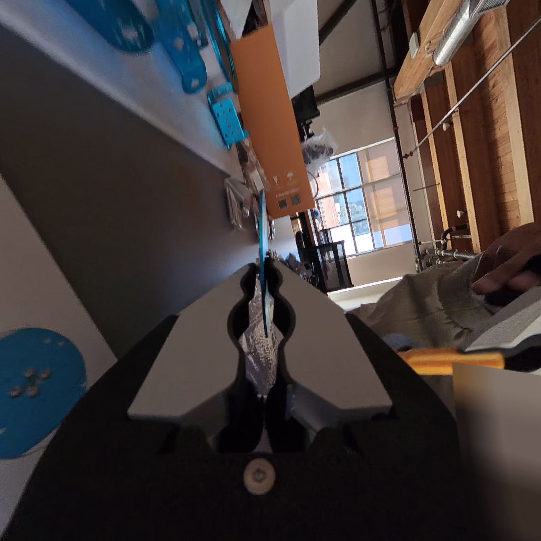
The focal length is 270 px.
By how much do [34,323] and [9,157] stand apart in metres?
0.055

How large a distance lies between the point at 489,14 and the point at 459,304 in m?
5.372

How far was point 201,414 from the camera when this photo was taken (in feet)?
0.205

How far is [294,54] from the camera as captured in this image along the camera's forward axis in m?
0.735

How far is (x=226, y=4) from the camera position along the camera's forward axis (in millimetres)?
2374

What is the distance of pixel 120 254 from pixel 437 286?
34.5cm

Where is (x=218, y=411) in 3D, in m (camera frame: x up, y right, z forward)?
(-0.036, -0.013, 0.066)

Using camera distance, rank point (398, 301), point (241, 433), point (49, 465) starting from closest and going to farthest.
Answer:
point (49, 465) < point (241, 433) < point (398, 301)

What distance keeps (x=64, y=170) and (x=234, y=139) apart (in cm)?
24.4

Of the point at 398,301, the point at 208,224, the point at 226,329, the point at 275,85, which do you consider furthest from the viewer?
the point at 275,85

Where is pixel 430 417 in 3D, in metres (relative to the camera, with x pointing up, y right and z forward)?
(-0.035, 0.038, 0.062)

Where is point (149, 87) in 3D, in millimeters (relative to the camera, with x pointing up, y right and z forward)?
(119, -80, 186)

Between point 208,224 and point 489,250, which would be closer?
point 208,224

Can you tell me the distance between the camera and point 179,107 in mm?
225

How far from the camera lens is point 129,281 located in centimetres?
12.9

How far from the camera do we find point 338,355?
7.8 cm

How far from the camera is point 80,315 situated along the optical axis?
9.9 cm

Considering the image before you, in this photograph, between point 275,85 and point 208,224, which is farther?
point 275,85

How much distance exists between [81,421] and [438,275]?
38.3cm

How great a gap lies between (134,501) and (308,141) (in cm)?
74.8

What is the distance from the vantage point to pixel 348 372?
0.239 ft

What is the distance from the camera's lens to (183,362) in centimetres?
7.5
